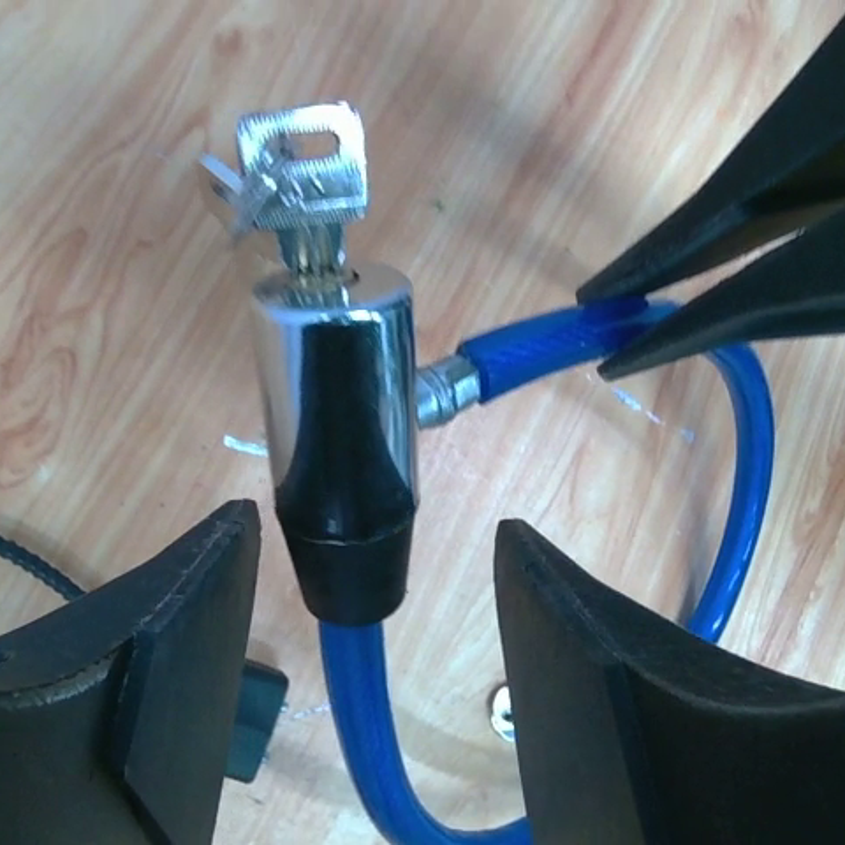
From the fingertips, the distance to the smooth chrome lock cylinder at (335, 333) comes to 0.05 m.
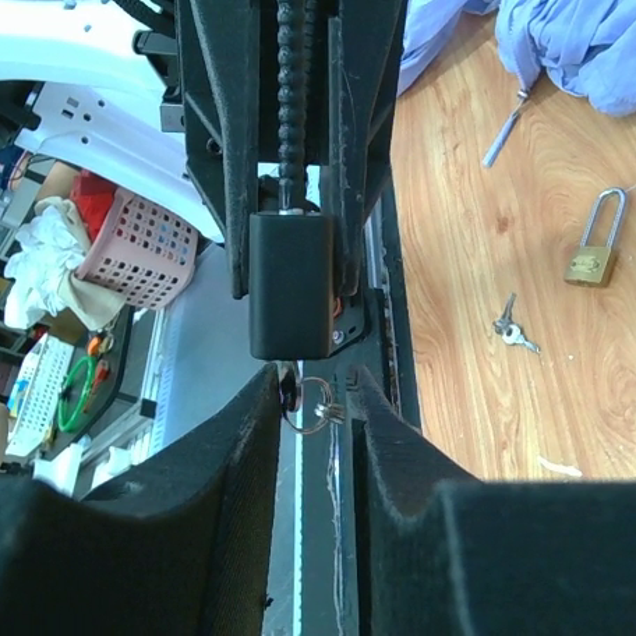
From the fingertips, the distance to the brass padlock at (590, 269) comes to 0.31 m.
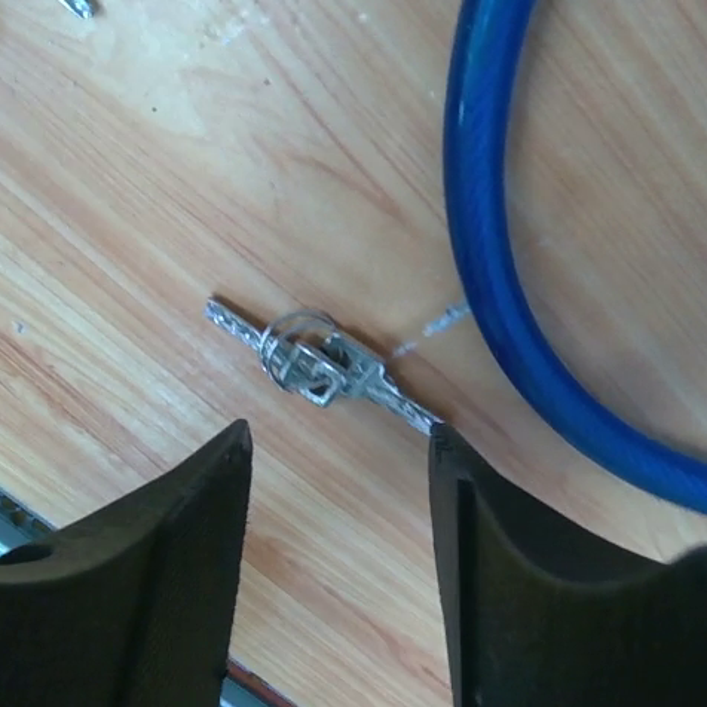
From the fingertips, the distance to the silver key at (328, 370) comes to 0.02 m.
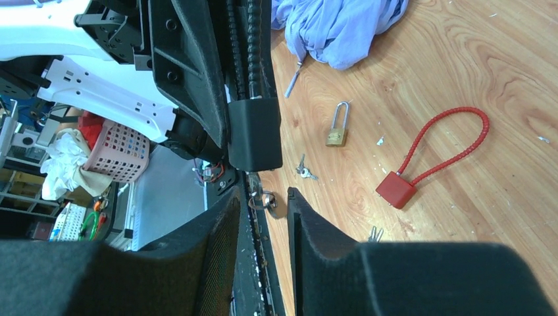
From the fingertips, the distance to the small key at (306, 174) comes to 0.30 m.
